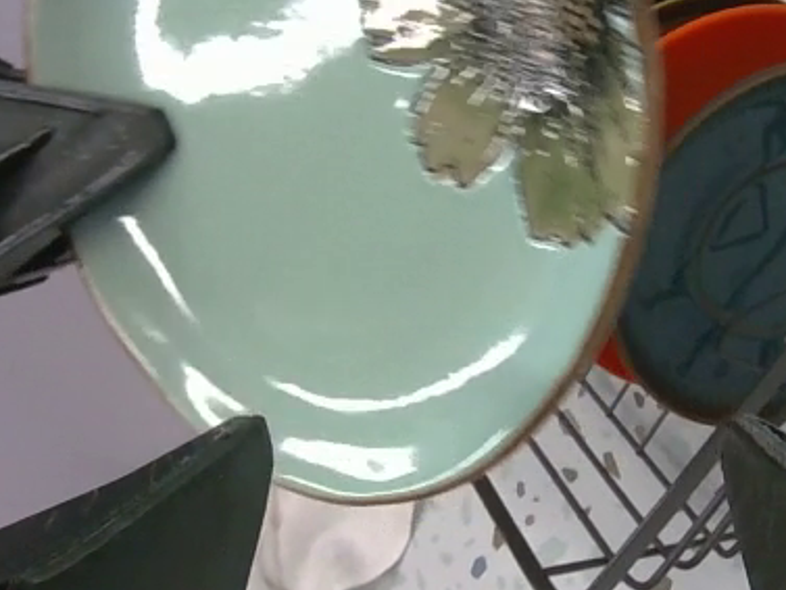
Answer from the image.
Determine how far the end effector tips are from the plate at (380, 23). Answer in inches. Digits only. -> 4.0
